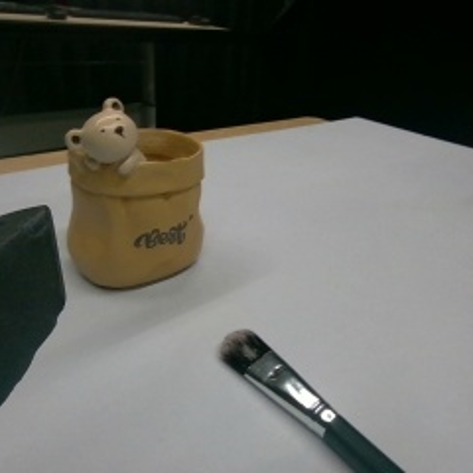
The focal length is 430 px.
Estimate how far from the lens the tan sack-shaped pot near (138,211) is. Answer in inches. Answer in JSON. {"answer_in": 9.2}
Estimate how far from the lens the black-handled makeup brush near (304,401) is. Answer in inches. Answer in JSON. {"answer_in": 7.3}
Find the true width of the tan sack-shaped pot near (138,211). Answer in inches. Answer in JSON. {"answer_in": 2.8}
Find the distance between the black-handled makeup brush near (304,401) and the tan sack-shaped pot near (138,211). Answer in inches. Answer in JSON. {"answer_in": 5.0}
